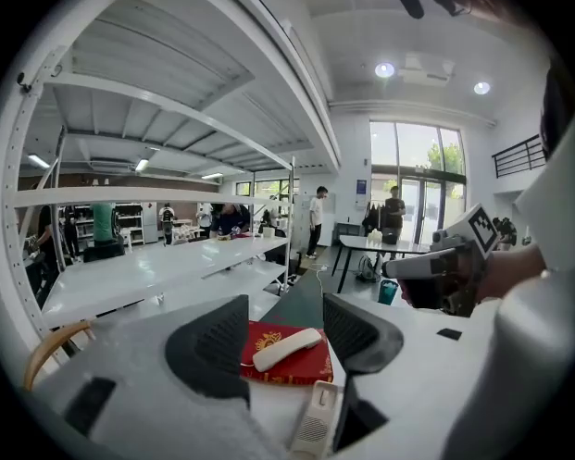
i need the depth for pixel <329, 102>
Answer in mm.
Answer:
About 3553 mm
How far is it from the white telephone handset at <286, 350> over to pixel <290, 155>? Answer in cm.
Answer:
About 418.8 cm
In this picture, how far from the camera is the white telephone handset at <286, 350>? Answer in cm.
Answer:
About 29.0 cm
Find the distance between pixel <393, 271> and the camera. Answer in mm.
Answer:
About 166 mm
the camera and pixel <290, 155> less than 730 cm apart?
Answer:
Yes
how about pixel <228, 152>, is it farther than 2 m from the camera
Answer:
No
